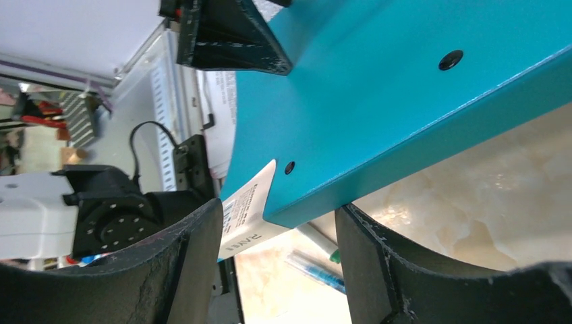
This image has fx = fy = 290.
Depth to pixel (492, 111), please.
3.4 inches
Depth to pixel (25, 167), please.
160.5 inches
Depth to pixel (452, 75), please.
3.8 inches
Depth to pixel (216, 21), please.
7.5 inches
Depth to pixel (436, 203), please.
7.9 inches
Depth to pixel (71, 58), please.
19.8 inches
